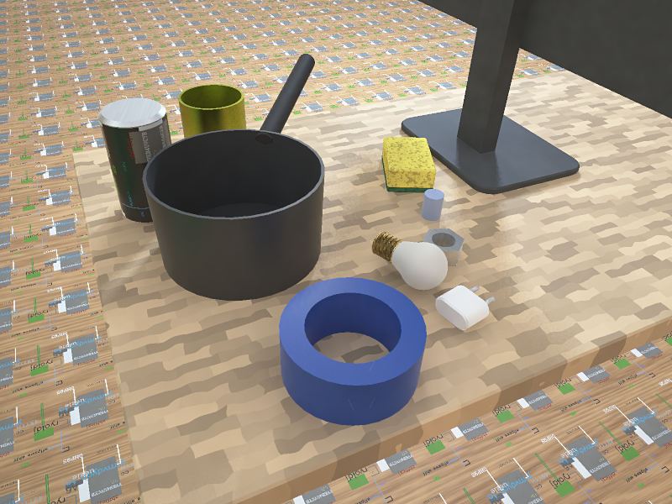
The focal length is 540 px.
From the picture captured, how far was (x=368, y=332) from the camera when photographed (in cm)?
47.6

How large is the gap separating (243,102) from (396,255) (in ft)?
0.996

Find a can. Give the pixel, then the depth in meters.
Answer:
(133, 148), 0.538 meters

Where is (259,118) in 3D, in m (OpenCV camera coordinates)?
(-0.354, -0.620, 2.516)

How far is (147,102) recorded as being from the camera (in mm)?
562

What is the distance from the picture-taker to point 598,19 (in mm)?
553

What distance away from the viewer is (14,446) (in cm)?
117.7

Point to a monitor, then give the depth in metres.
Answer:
(563, 38), 0.598 metres

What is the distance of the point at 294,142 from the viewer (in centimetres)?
56.7

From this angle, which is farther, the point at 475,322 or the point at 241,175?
the point at 241,175

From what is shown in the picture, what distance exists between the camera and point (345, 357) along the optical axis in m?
0.459

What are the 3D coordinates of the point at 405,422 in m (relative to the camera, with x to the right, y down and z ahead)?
(0.053, 0.130, 0.411)

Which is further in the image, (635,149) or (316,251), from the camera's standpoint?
(635,149)

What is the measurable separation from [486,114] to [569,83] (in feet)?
1.246

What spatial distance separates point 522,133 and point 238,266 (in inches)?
20.05

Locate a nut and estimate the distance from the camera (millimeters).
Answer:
(447, 241), 575 millimeters

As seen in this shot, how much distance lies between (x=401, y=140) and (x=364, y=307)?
12.62 inches

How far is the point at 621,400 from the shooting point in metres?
1.326

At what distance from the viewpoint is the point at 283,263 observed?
500mm

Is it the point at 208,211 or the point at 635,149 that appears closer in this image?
the point at 208,211
